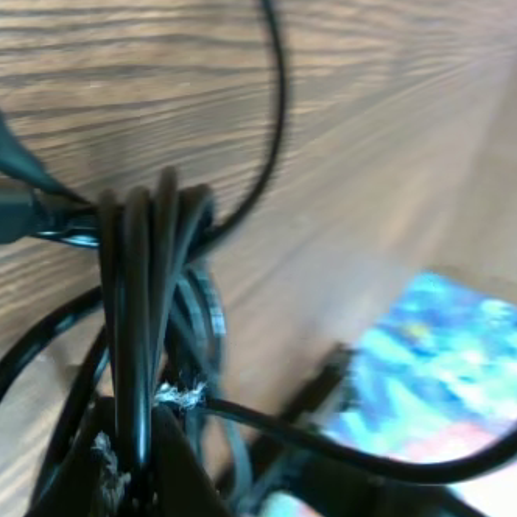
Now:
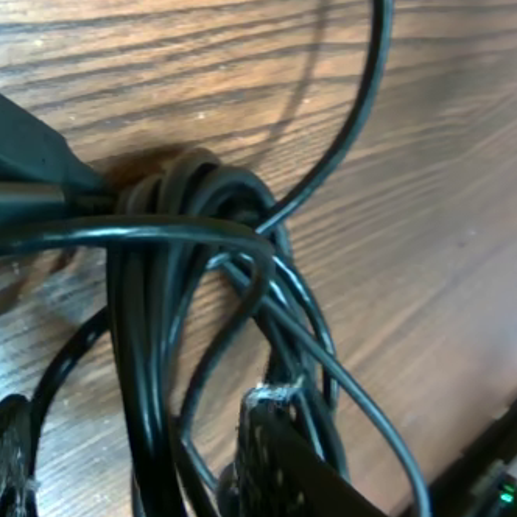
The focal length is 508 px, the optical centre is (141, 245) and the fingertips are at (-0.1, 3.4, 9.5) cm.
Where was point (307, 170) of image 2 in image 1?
[180, 147]
